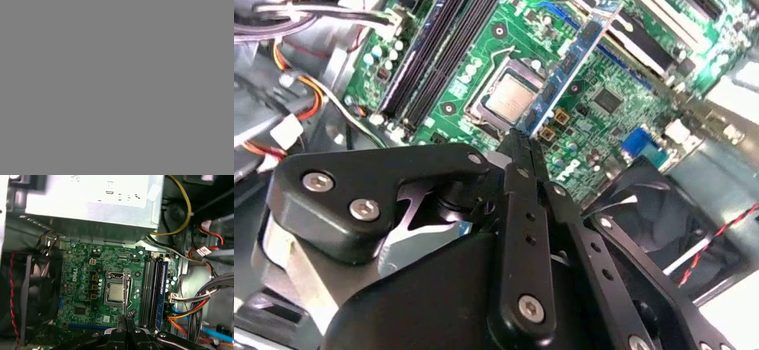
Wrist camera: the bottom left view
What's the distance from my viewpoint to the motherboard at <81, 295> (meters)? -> It's roughly 0.283 meters from the lens.
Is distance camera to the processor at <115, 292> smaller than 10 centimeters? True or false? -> false
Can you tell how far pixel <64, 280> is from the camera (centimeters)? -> Its depth is about 28.2 centimeters.
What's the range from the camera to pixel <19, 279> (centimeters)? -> I'd estimate 13.7 centimeters.
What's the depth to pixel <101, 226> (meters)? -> Looks like 0.161 meters.
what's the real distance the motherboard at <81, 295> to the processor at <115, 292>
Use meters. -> approx 0.069 meters
